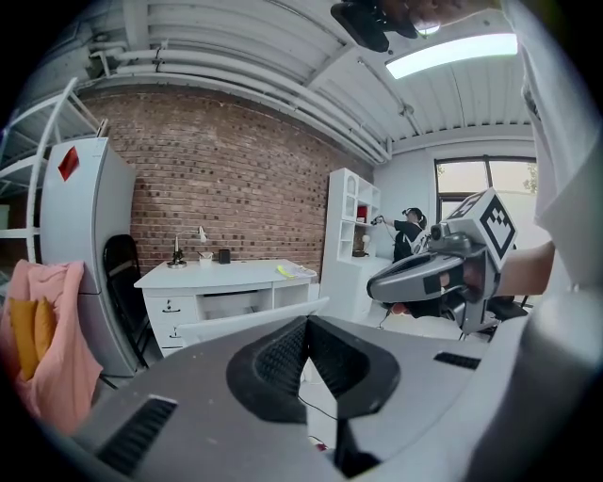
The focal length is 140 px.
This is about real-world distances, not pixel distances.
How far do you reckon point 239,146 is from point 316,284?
1.96 metres
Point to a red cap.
Can't see any red cap
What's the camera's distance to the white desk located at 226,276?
0.89 metres
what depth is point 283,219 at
1.59 metres
